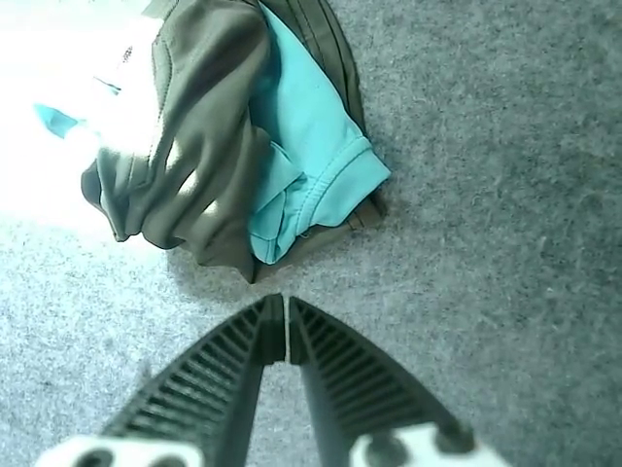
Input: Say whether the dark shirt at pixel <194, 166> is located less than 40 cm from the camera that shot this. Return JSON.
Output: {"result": true}
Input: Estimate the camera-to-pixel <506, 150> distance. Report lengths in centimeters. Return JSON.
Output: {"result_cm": 25.9}
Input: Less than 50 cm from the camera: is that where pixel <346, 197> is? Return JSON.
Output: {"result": true}
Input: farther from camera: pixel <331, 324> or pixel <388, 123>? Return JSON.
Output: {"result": "pixel <388, 123>"}
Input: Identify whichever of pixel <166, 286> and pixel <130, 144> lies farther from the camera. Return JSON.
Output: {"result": "pixel <166, 286>"}
